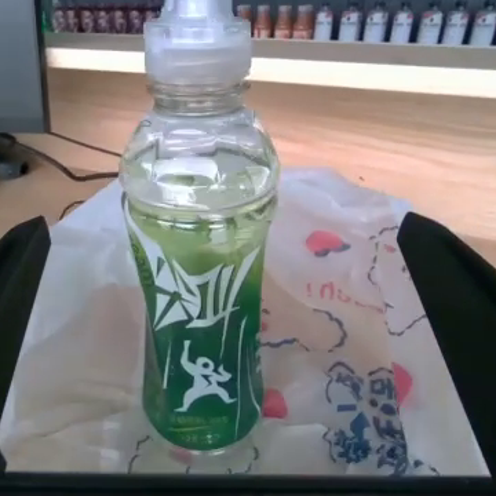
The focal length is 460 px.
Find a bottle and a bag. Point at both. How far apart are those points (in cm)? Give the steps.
Bottle: at (199, 241), depth ≈ 19.2 cm
Bag: at (347, 345), depth ≈ 34.0 cm
Difference in the image plane ≈ 13.5 cm
Depth difference = 34.0 - 19.2 = 14.8 cm
Straight-line distance = √(difference in the image plane² + depth difference²) = √(13.5² + 14.8²) = 20.0 cm
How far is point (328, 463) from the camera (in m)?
0.27
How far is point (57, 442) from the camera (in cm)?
26.6
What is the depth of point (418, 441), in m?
0.25
